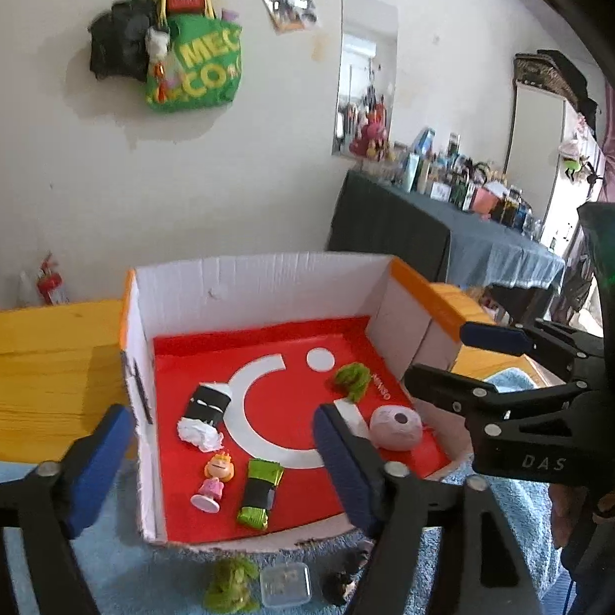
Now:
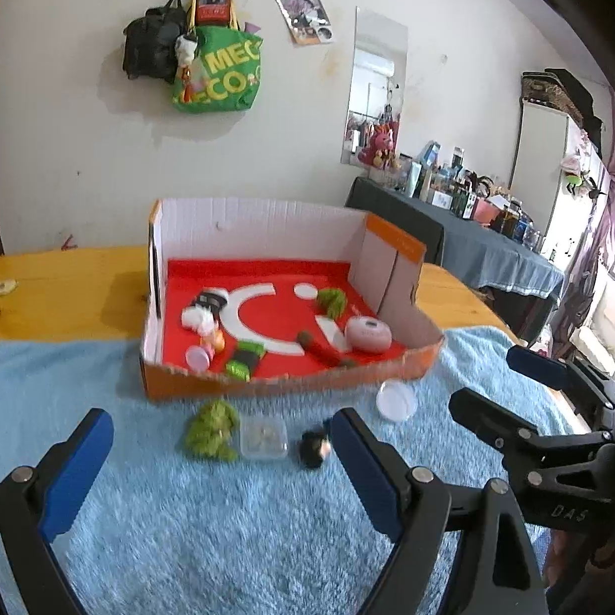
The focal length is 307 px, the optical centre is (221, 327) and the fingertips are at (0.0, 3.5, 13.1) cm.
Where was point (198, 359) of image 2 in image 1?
[205, 504]
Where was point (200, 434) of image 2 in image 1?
[221, 604]
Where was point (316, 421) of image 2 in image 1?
[341, 551]
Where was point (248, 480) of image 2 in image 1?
out of view
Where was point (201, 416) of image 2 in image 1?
[218, 584]
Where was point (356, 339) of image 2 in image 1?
[384, 440]
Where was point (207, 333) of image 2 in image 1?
[212, 456]
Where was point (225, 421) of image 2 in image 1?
[244, 583]
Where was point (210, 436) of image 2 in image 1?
[231, 605]
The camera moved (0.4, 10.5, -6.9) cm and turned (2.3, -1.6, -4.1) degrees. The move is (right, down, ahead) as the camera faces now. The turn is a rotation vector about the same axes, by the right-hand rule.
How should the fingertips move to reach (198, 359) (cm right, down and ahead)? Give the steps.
Same point in image 1: (205, 504)
Lens distortion: too large to triangulate
Depth: about 25.5 cm
Right of the camera = (x - centre x) * depth / focal length = (198 - 221) * 25.5 / 307 = -1.9 cm
Down from the camera = (y - centre y) * depth / focal length = (359 - 327) * 25.5 / 307 = 2.7 cm
Offset = (right, down, depth) - fingertips = (-1.9, 2.7, 25.5) - (0.0, 3.5, 13.1) = (-1.9, -0.8, 12.4) cm
If I closed now, would that point be between the fingertips? no
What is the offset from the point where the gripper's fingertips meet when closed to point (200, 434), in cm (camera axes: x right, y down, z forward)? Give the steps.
Same point in image 1: (221, 604)
Lens distortion: too large to triangulate
Depth: about 19.6 cm
Right of the camera: about -1.4 cm
Down from the camera: about 7.1 cm
Offset = (right, down, depth) - fingertips = (-1.4, 7.1, 19.6) - (0.0, 3.5, 13.1) = (-1.4, 3.6, 6.5) cm
If I closed now, would that point be between the fingertips? no
